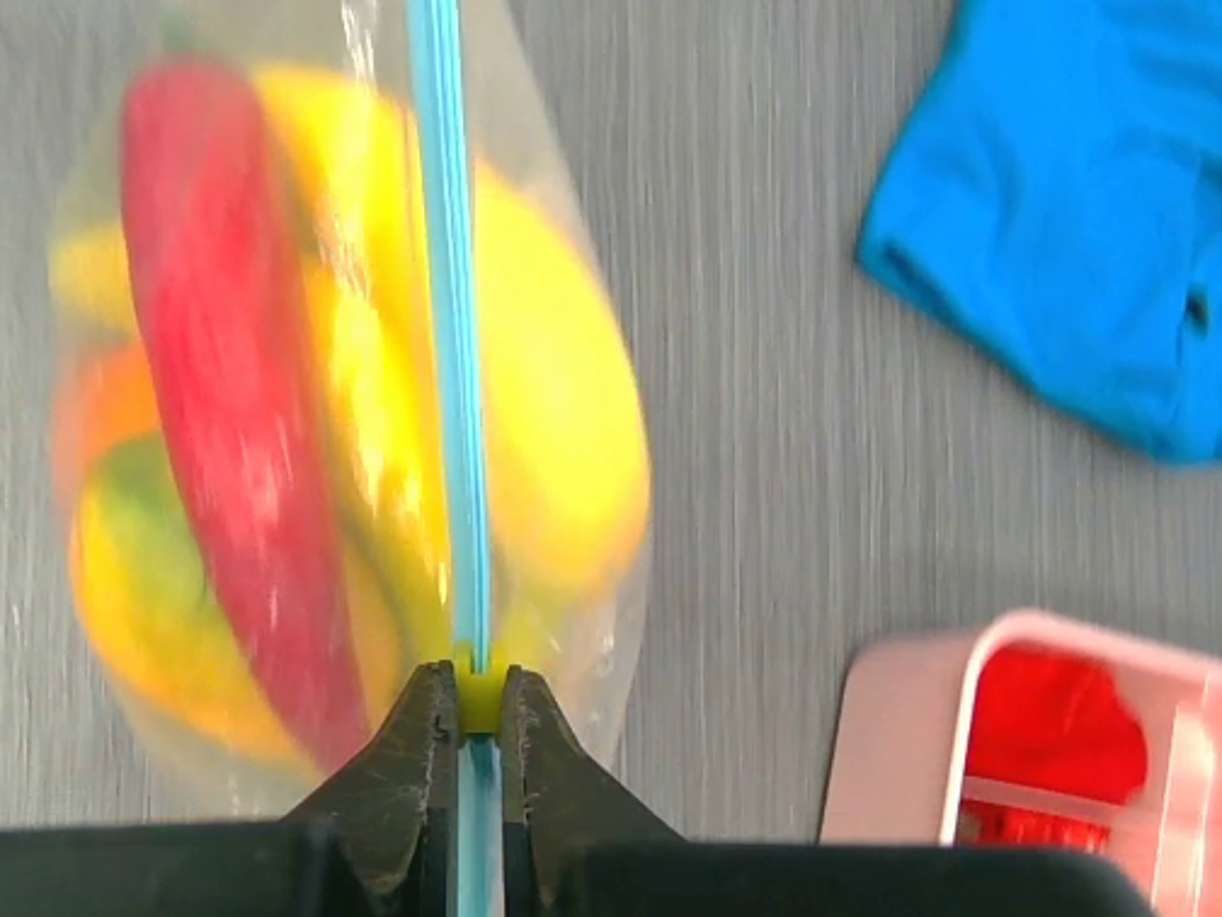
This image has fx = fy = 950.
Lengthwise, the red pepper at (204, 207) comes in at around 13.0 cm.
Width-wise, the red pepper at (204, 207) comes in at 2.6 cm.
